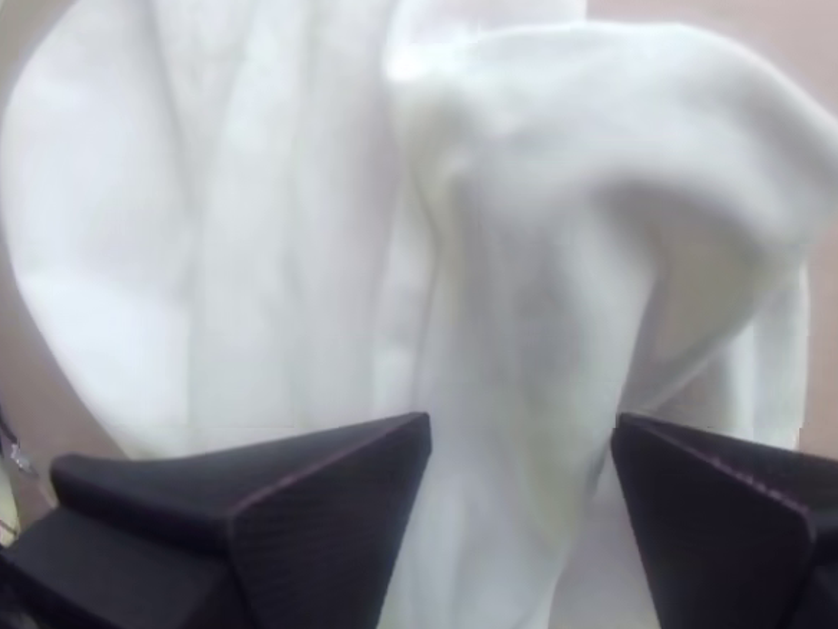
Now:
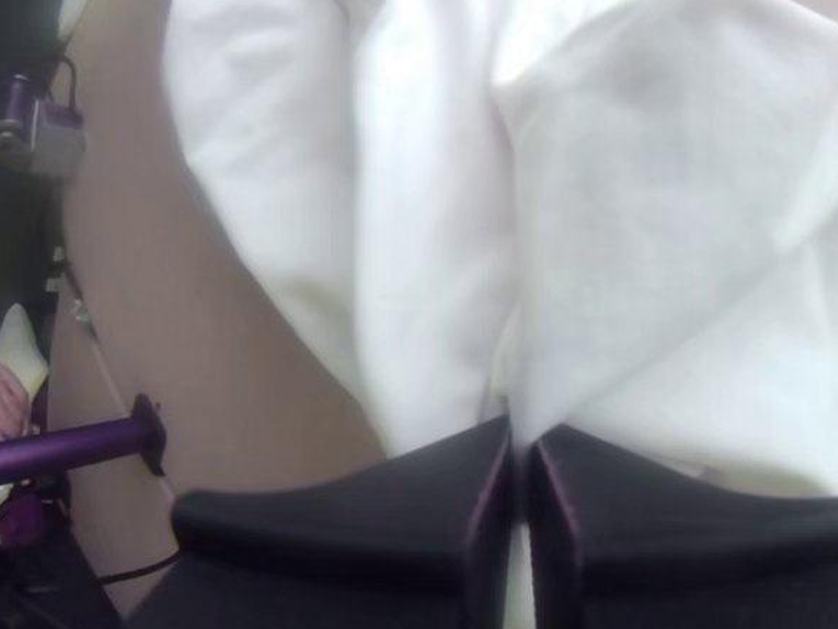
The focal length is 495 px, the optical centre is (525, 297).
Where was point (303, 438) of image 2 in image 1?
hidden
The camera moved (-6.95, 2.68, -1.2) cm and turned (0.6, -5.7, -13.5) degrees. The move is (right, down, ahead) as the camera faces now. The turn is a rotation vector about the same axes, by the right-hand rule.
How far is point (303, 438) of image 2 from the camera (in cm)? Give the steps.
In image 1: hidden, so can't triangulate
Depth by eye: about 22.9 cm
